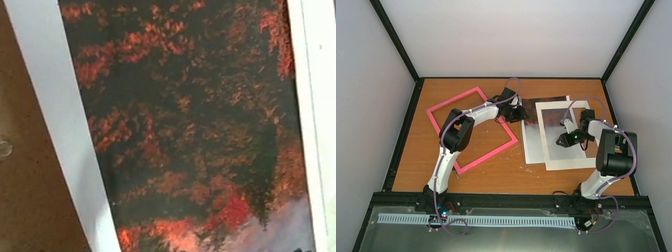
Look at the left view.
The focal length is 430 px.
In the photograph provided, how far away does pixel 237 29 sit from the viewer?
123 mm

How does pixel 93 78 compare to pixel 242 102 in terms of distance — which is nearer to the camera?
pixel 93 78

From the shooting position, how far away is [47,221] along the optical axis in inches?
3.77

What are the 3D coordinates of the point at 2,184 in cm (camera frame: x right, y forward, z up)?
(-3.3, 8.9, -1.2)

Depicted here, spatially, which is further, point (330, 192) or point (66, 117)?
point (330, 192)

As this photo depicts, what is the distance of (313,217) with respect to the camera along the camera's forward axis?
0.158 meters

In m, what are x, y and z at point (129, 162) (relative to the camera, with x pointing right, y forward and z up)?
(-0.009, 0.106, -0.009)

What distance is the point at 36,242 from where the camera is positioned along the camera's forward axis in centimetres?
9.5

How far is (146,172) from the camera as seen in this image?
109mm

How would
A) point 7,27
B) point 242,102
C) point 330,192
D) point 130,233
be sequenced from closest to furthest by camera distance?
point 7,27 < point 130,233 < point 242,102 < point 330,192

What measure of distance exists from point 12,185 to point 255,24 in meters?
0.081

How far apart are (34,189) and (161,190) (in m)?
0.033

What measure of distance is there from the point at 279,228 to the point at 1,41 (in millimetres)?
106

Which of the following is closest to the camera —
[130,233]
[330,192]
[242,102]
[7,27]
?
[7,27]

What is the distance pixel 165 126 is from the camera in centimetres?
11.2

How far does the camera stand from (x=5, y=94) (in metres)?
0.087

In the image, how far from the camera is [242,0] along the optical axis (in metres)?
0.123

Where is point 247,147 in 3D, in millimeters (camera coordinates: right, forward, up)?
(24, 132, -7)

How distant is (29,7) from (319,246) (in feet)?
0.440

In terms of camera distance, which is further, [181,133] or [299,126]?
[299,126]

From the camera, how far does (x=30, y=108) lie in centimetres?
9.0

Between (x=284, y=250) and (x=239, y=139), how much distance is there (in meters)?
0.048
